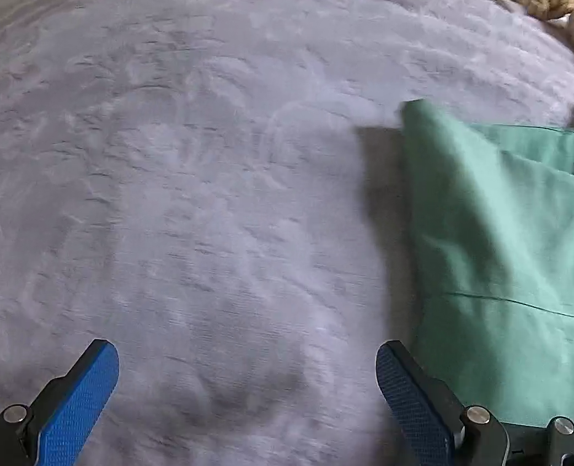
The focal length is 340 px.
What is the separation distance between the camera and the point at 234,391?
136 millimetres

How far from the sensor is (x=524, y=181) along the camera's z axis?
0.593ft

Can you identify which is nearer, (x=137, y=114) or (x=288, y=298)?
(x=288, y=298)

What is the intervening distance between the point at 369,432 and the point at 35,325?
0.175 metres

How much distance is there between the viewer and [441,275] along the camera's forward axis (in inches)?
6.09

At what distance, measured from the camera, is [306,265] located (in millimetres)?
165

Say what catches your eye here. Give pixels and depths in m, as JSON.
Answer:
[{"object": "green cotton garment", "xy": [535, 258], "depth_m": 0.155}]

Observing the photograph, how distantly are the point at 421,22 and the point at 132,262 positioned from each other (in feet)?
1.286

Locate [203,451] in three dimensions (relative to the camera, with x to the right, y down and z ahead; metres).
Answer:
(-0.034, 0.097, 0.125)

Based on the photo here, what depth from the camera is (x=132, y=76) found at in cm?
22.7

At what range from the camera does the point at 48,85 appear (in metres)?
0.224

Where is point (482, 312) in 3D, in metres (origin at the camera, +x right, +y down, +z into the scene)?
(0.094, 0.036, 0.140)

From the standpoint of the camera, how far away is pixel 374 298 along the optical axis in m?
0.159

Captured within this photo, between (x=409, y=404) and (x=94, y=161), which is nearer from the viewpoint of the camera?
(x=409, y=404)

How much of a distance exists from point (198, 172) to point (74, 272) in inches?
3.48

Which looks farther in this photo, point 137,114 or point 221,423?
point 137,114

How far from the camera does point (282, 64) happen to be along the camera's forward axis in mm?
241

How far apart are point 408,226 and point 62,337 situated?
0.623 feet
